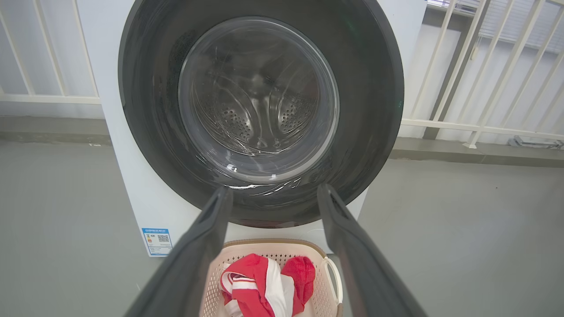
Operator: Guess how far pixel (x=458, y=227) is from the lens.
[1] 1622 millimetres [2] 911 millimetres [3] 512 millimetres
Robot: [2] 911 millimetres
Operator: Pixel (x=478, y=124) is less than 2000 millimetres from camera, true?
[1] Yes [2] No
Robot: [1] Yes
Operator: what is distance between pixel (x=478, y=124) and pixel (x=458, y=227)
[1] 894 millimetres [2] 1911 millimetres
Robot: [1] 894 millimetres
Operator: How far is pixel (x=398, y=189) from me, looking through this camera?
[1] 1105 millimetres [2] 507 millimetres
Robot: [1] 1105 millimetres
Operator: Can you tell how far pixel (x=436, y=82) is from the camera?
[1] 1268 millimetres [2] 593 millimetres [3] 277 millimetres
Robot: [1] 1268 millimetres
Operator: How far away does pixel (x=238, y=230) sit from the point where this was shot?
[1] 1103 millimetres [2] 554 millimetres
Robot: [2] 554 millimetres
Operator: Judging from the image, how far is pixel (x=507, y=105) from pixel (x=238, y=230)?
[1] 1858 millimetres [2] 1157 millimetres
Robot: [1] 1858 millimetres
Operator: Estimate the distance from the camera to pixel (x=507, y=105).
[1] 1323 millimetres [2] 906 millimetres
Robot: [1] 1323 millimetres
